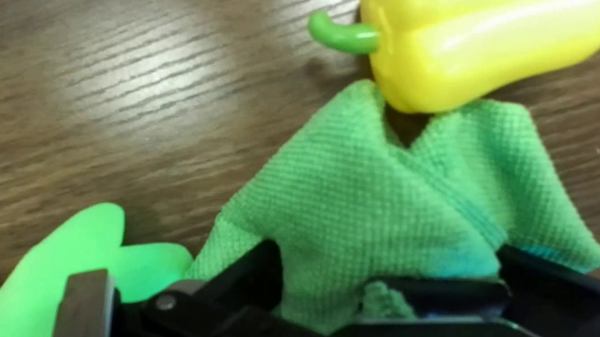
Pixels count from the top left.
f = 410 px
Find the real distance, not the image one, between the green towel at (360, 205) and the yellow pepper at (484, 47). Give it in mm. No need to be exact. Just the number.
56
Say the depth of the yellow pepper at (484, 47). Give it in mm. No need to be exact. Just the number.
115
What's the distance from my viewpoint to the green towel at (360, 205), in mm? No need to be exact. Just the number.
119
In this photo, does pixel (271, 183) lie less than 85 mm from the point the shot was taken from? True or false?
False
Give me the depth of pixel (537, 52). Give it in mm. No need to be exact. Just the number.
116
